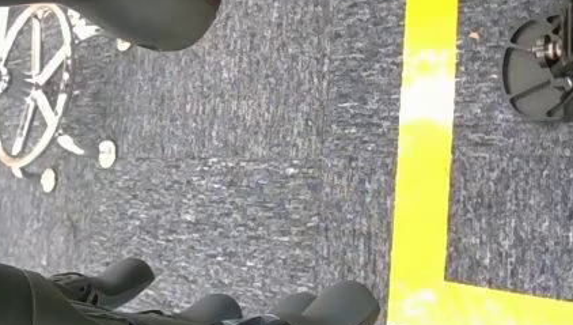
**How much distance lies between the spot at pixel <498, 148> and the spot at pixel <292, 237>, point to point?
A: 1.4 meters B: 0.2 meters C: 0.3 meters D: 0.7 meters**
C

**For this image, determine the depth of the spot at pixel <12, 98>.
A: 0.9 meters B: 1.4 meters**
B

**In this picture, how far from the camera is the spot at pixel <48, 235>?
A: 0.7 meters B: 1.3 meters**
B

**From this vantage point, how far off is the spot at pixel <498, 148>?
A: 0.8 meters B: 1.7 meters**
A

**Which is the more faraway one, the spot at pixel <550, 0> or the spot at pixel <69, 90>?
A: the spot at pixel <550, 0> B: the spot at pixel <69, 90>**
B

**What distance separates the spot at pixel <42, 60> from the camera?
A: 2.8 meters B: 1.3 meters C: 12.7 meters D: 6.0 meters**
B

